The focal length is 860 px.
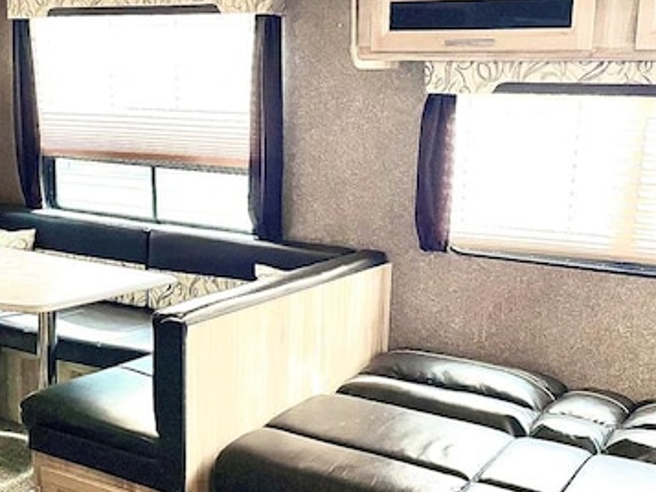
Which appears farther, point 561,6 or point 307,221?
point 307,221

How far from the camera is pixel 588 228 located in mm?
3222

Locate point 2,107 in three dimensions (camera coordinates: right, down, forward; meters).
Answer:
(-1.75, -0.74, 4.68)

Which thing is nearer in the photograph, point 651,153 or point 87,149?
point 651,153

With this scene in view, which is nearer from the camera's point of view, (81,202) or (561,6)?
(561,6)

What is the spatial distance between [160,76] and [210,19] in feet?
1.30

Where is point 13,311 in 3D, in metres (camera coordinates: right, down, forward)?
(-1.02, 0.21, 2.80)

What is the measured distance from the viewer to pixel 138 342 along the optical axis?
3533 mm

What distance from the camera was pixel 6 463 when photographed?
3.50 metres

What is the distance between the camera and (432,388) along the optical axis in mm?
3058

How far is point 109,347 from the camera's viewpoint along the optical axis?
3.49m

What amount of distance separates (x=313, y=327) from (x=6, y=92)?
257 centimetres

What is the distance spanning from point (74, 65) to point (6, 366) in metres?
1.54

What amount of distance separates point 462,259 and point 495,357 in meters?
0.41

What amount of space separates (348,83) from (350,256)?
730 mm

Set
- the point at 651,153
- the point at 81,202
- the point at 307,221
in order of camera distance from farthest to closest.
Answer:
1. the point at 81,202
2. the point at 307,221
3. the point at 651,153

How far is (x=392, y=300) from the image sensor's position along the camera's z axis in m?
3.61

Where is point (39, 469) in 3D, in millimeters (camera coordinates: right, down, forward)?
(-935, 724, 2770)

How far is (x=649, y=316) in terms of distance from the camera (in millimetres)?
3088

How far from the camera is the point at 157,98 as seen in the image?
4.16m

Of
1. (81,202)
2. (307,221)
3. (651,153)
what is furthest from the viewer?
(81,202)

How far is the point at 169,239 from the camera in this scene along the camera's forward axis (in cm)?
402

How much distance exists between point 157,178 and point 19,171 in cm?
84
